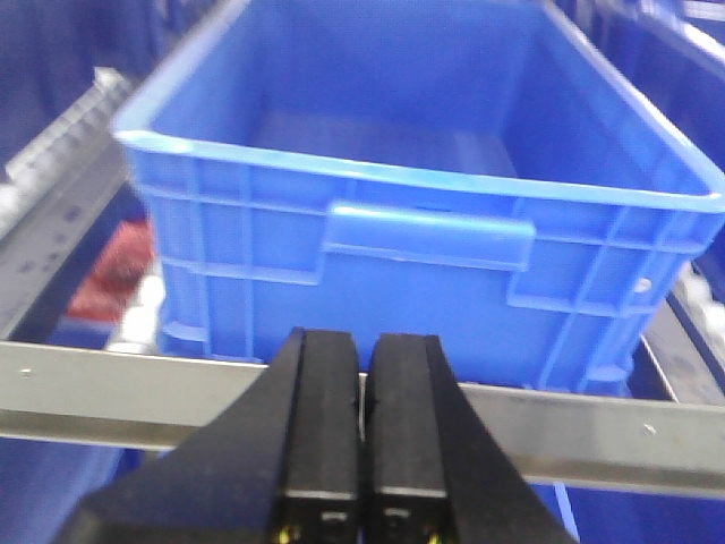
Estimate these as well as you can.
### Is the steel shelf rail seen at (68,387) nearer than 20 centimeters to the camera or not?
No

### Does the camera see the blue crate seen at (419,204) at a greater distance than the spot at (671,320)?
No

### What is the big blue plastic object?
A crate

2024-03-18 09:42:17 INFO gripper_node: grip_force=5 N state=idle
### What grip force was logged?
The logged grip force was 5 N.

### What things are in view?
A large blue crate, metal rails, black gripper fingers, a blurry red item and more blue plastic behind and below.

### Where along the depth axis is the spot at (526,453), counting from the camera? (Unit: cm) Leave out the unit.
38.2

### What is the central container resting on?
A metal frame

